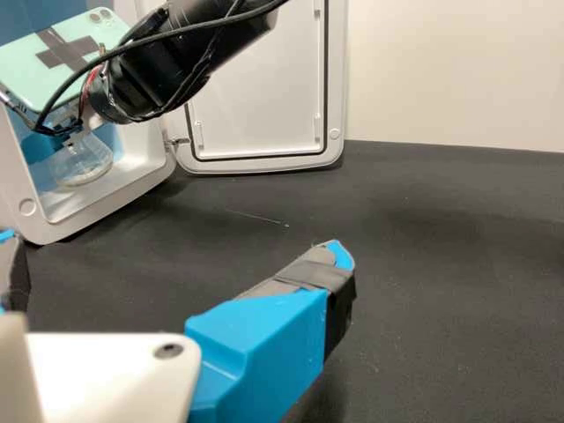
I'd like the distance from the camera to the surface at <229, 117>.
Somewhere near 60.1 centimeters.
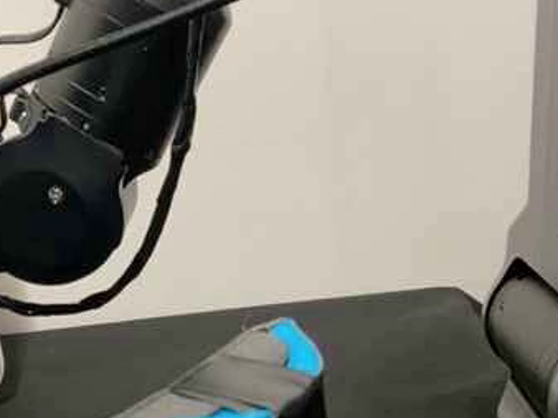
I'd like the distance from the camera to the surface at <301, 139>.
Somewhere near 69.8 centimeters.
